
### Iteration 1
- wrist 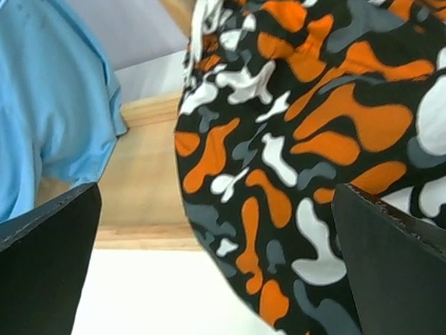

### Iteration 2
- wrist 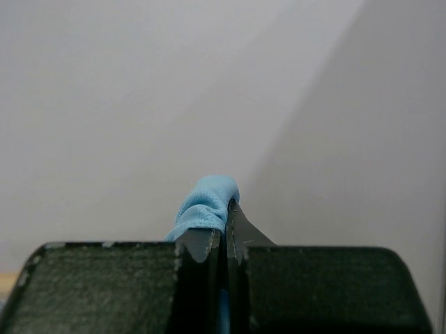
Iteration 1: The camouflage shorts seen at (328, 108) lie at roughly 23.7 centimeters from the camera.
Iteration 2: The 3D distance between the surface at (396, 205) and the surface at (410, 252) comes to 12.7 centimeters.
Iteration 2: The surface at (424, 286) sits 58.9 centimeters from the camera.
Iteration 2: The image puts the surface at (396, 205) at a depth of 51.3 centimeters.
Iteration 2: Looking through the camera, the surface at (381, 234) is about 54.4 centimeters away.
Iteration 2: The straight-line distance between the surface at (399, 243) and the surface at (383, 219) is 7.2 centimeters.
